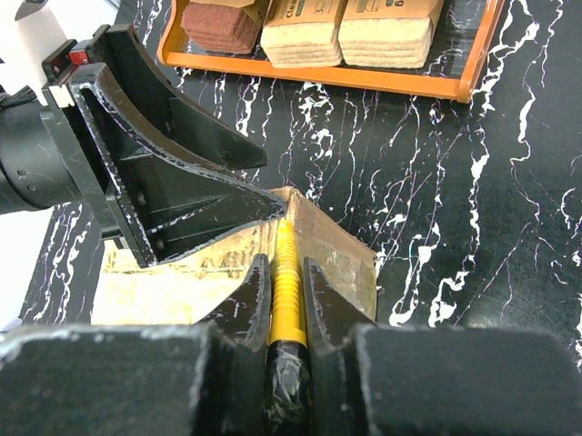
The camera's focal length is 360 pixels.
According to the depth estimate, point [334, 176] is 44.8 cm from the camera.
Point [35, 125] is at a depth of 17.0 cm.
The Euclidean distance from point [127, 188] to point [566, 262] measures 37.4 cm.
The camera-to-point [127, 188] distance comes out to 16.8 cm.
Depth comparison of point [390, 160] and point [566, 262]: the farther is point [390, 160].
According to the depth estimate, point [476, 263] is 36.1 cm from the camera.
